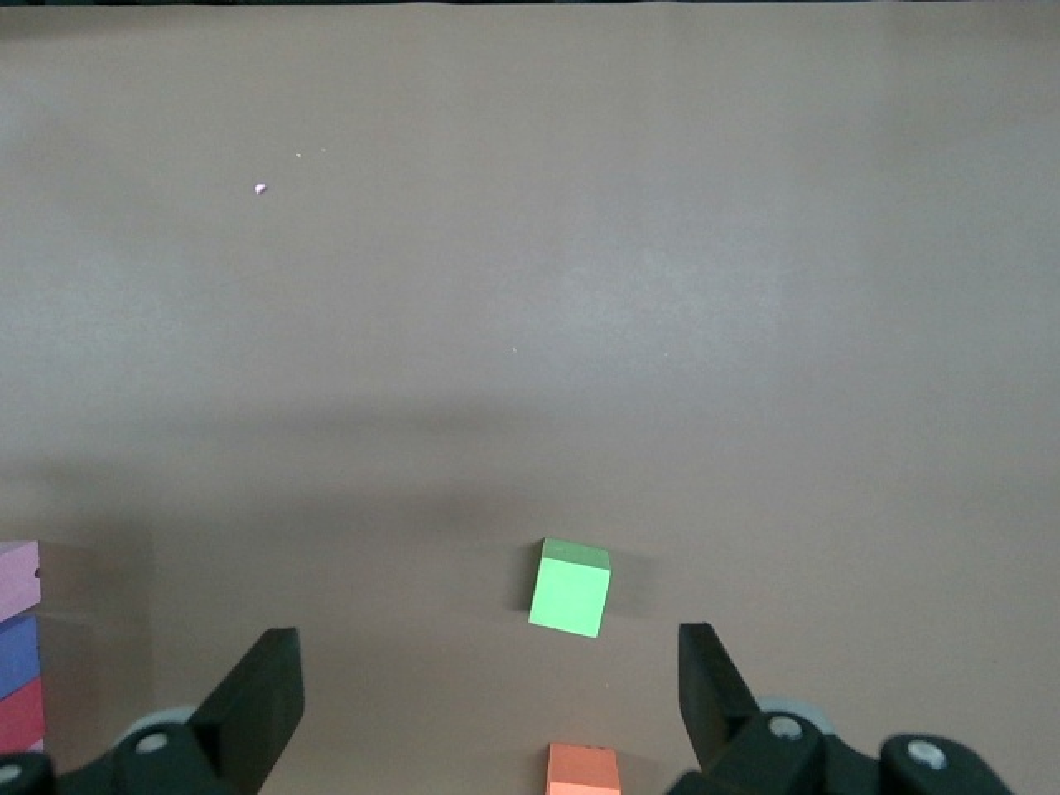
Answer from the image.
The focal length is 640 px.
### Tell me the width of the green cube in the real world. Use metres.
0.062 meters

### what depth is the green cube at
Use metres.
0.543 meters

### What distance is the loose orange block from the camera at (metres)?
0.580 meters

